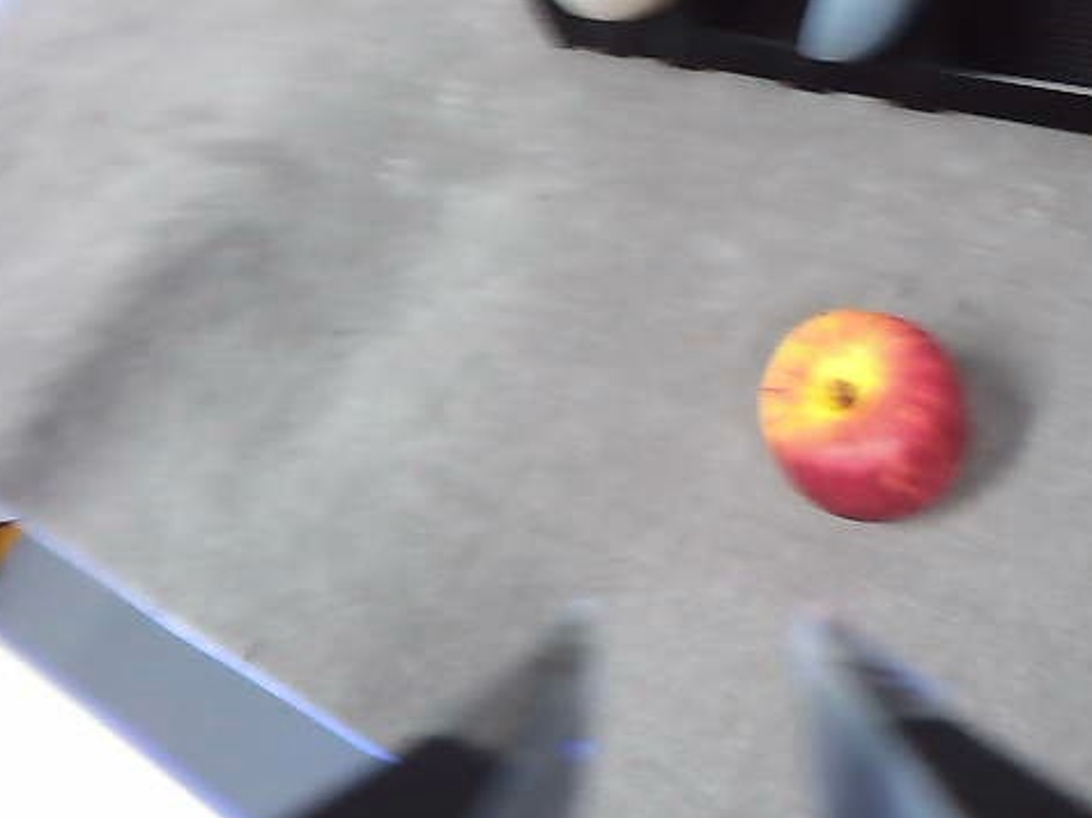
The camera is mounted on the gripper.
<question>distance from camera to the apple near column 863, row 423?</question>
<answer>Somewhere near 33.5 cm.</answer>
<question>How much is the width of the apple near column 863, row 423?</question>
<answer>I'd say 6.9 cm.</answer>
